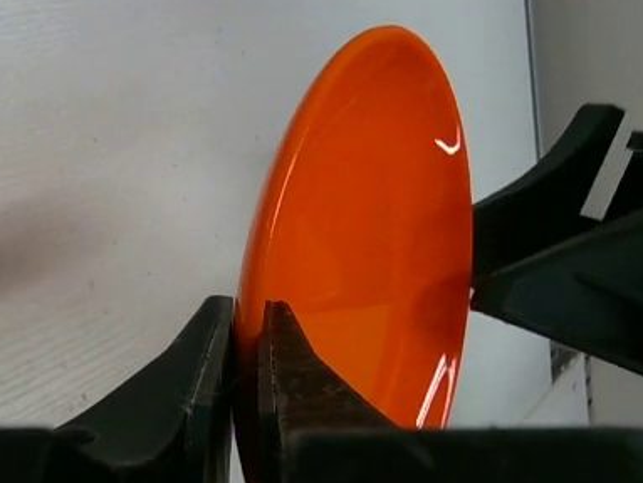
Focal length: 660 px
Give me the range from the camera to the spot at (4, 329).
Approximately 10 in.

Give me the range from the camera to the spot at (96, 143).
Approximately 11 in.

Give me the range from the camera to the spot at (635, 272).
Approximately 9 in.

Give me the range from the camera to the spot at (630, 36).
Approximately 25 in.

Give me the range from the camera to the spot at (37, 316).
Approximately 11 in.

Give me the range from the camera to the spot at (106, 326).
Approximately 12 in.

